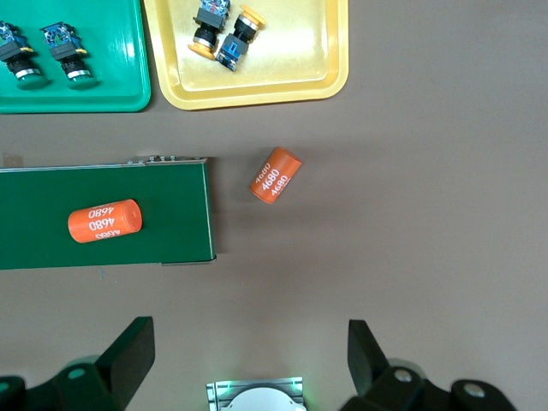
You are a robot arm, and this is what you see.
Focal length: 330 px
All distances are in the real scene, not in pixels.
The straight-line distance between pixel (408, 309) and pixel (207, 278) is 38 cm.
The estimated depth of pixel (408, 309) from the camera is 63 cm.
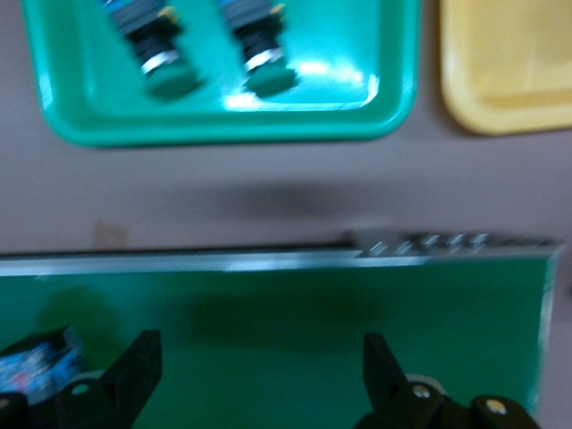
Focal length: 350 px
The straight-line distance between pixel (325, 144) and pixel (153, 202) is 14 cm.
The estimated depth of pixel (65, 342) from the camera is 21 cm.
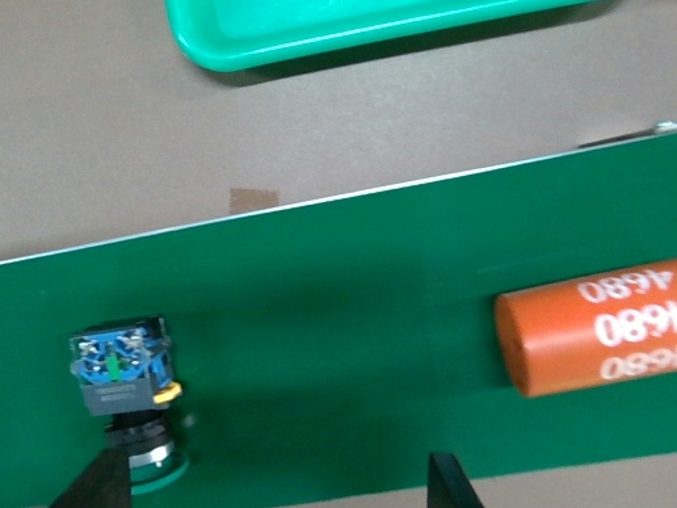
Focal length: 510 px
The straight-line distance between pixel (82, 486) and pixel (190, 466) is 14 cm.
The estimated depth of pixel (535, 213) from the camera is 23 cm.
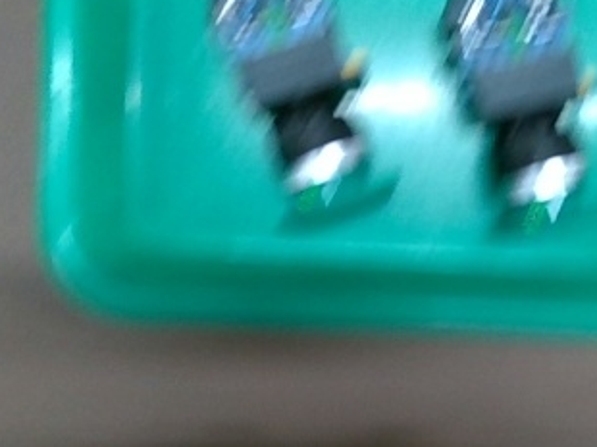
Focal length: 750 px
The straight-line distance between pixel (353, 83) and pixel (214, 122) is 5 cm.
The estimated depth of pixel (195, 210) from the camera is 26 cm.
